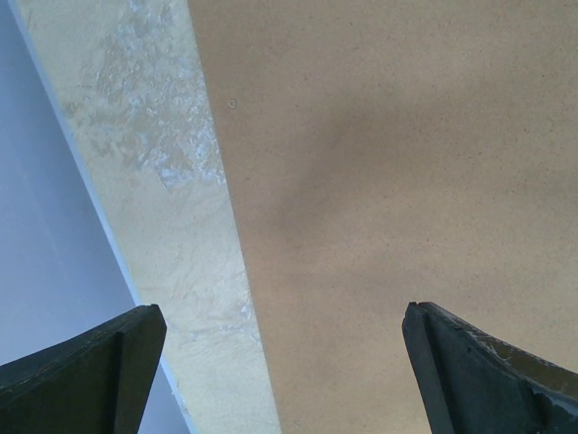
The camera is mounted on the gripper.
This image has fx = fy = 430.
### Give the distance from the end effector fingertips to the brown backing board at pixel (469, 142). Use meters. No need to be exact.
Approximately 0.12 meters.

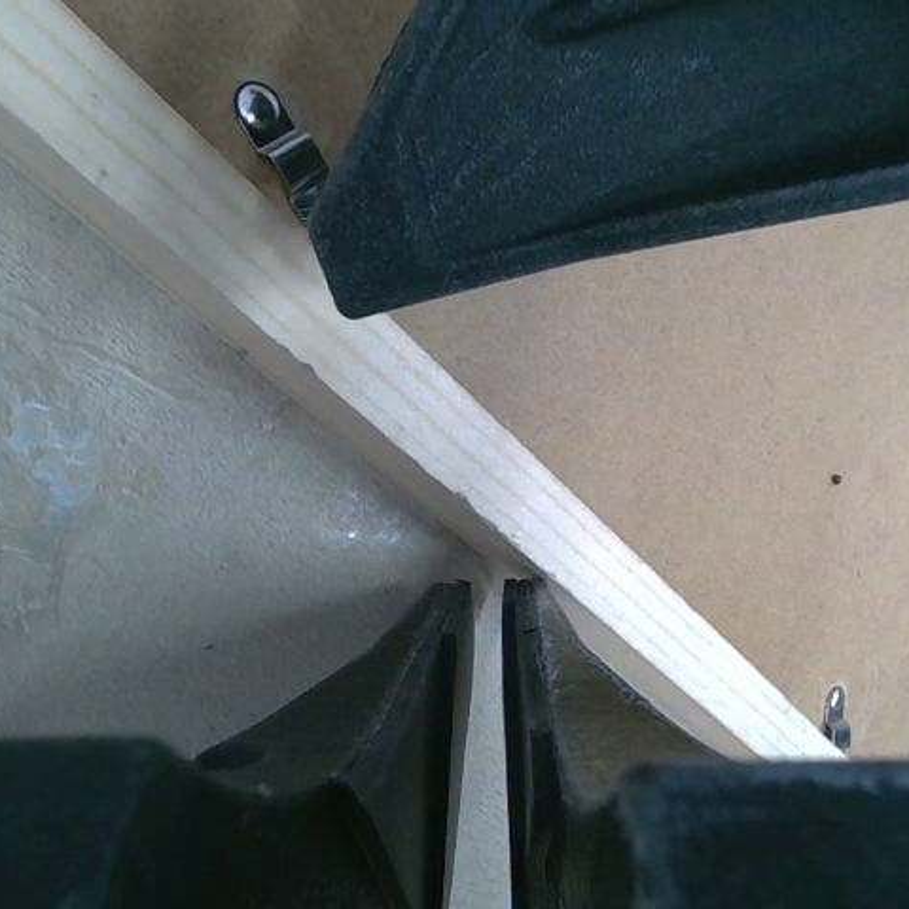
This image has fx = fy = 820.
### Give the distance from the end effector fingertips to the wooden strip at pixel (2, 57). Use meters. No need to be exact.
Approximately 0.10 meters.

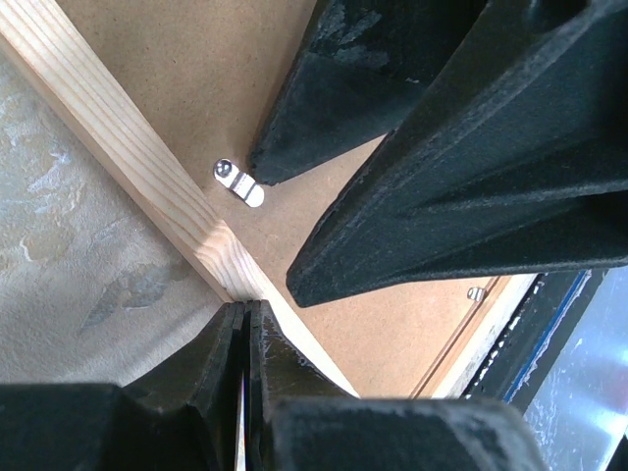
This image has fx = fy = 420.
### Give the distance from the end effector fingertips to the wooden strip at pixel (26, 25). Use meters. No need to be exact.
Approximately 0.10 meters.

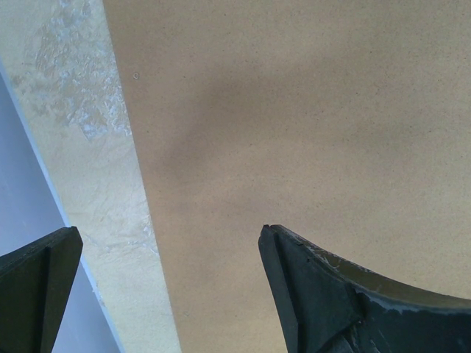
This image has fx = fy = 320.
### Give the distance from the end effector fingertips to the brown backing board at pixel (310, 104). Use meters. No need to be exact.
Approximately 0.12 meters.

